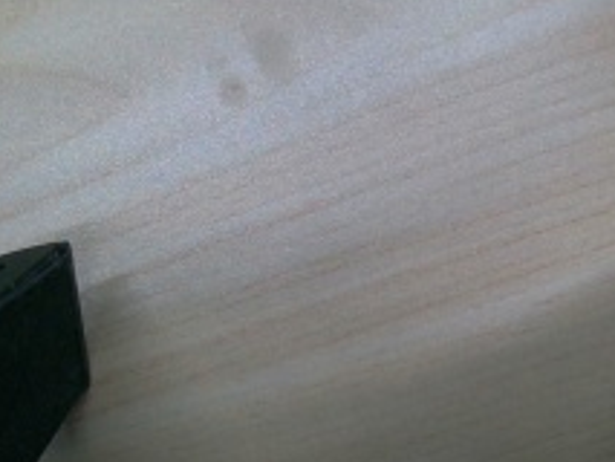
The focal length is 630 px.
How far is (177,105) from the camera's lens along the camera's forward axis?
10.3 centimetres

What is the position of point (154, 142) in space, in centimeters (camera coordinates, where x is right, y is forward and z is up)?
(-2.4, 10.2, 1.4)

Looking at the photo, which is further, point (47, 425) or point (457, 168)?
point (457, 168)

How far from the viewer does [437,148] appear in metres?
0.100

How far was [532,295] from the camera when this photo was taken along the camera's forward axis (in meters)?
0.095

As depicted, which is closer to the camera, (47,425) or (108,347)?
(47,425)

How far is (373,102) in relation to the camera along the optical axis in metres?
0.102

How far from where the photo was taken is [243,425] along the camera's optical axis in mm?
94

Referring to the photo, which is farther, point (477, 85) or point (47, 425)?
point (477, 85)

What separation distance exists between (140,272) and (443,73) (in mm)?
58

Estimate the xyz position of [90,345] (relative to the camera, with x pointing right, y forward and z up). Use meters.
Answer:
(-0.033, 0.098, -0.018)

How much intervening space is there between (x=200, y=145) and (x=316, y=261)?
26 mm

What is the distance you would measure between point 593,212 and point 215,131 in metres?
0.062

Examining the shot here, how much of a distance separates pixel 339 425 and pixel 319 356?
0.011 meters

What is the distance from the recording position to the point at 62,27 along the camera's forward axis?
107 millimetres

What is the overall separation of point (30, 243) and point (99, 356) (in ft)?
0.070

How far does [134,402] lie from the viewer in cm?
9.6

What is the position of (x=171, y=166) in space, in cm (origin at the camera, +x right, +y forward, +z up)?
(-2.1, 10.2, 1.0)

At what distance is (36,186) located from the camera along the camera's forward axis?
0.336ft

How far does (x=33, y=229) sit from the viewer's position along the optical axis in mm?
102

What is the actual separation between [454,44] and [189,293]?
59mm
